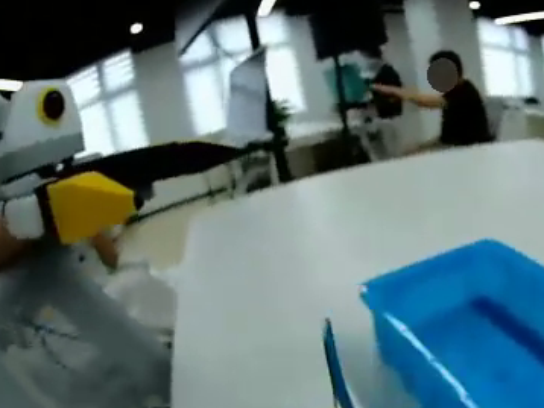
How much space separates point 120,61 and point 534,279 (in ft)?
14.283

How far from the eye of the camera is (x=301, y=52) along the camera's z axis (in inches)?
149.93

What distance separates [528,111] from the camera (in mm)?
2242

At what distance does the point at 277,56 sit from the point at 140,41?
5.789ft

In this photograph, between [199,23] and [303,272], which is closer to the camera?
[303,272]

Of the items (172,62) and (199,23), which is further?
(172,62)

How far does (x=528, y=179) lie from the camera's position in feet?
1.571

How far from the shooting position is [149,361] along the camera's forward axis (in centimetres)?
23.9

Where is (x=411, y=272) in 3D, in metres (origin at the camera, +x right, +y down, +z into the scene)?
(0.094, 0.046, 0.201)

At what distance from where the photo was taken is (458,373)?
0.156 meters

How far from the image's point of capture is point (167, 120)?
3.753m

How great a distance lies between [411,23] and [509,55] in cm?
195.8

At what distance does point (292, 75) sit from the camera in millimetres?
3853

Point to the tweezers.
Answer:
(335, 367)

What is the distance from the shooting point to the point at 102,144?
3.641 meters

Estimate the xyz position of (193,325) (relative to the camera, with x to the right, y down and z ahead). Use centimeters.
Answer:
(-8.1, 11.4, 29.4)

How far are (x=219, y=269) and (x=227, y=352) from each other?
16.7 centimetres

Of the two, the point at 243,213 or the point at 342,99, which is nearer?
the point at 243,213
